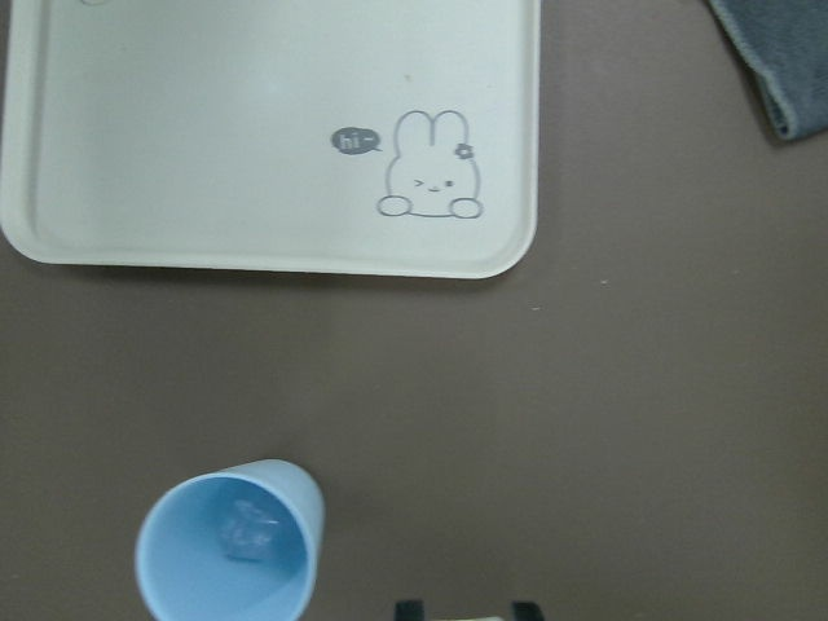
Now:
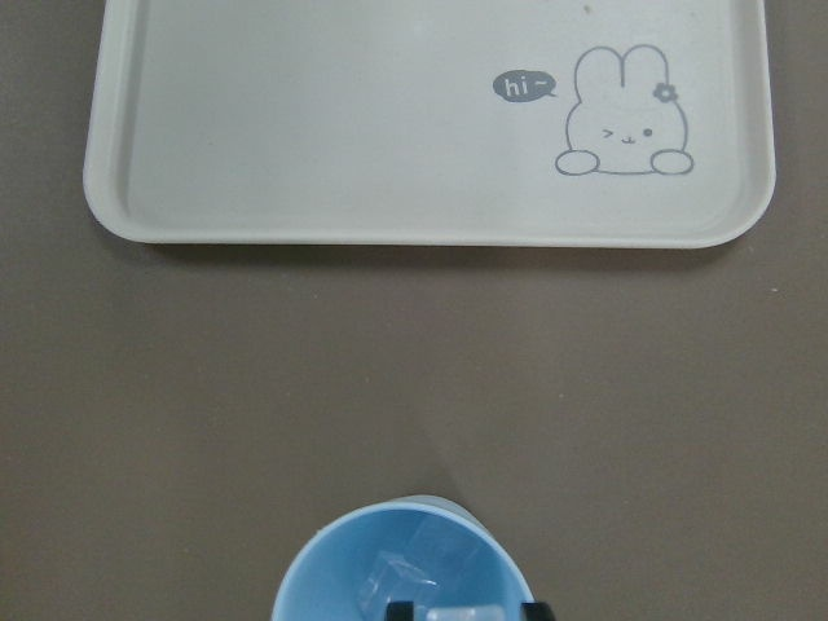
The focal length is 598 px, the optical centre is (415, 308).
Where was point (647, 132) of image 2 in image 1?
[449, 183]
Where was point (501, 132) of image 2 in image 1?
[337, 179]
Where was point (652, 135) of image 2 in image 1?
[453, 185]
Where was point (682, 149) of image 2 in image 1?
[474, 198]
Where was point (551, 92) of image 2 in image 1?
[377, 147]
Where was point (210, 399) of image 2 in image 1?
[109, 387]
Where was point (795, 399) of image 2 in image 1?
[541, 389]
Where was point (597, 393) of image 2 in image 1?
[401, 384]
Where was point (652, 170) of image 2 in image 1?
[451, 214]
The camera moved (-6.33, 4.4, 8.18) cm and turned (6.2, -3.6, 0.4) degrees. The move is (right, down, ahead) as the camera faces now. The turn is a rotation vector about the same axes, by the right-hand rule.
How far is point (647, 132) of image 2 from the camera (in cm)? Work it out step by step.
In image 1: (449, 183)
Lens distortion: small
Corrected for the turn = (449, 183) rotated by (-6.2, 3.6, -0.4) degrees = (485, 248)
Parallax in x = 485 − 647 = -162 px
Pixels from centre = 485 − 415 = 70 px
Depth = (focal length × move right − pixels from centre × move ahead) / parallax = (598 × (-6.33) − 70 × 8.18) / (-162) = (-3785.34 − 572.6) / (-162) = -4357.94 / (-162) = 26.9 cm
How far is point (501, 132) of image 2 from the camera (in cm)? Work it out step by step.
In image 1: (337, 179)
Lens distortion: small
Corrected for the turn = (337, 179) rotated by (-6.2, 3.6, -0.4) degrees = (375, 246)
Parallax in x = 375 − 501 = -126 px
Pixels from centre = 375 − 415 = -40 px
Depth = (focal length × move right − pixels from centre × move ahead) / parallax = (598 × (-6.33) − (-40) × 8.18) / (-126) = (-3785.34 − (-327.2)) / (-126) = -3458.14 / (-126) = 27.4 cm
